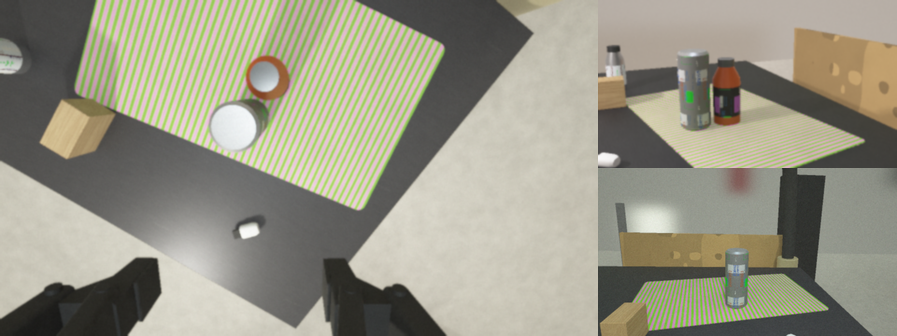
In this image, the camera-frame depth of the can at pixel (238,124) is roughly 31.0 cm.
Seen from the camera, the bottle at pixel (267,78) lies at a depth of 31.7 cm.
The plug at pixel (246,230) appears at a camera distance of 46.8 cm.
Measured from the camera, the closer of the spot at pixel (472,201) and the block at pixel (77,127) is the block at pixel (77,127).
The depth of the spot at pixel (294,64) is 42.4 cm.
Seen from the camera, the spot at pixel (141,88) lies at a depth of 42.9 cm.
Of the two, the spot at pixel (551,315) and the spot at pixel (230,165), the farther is the spot at pixel (551,315).
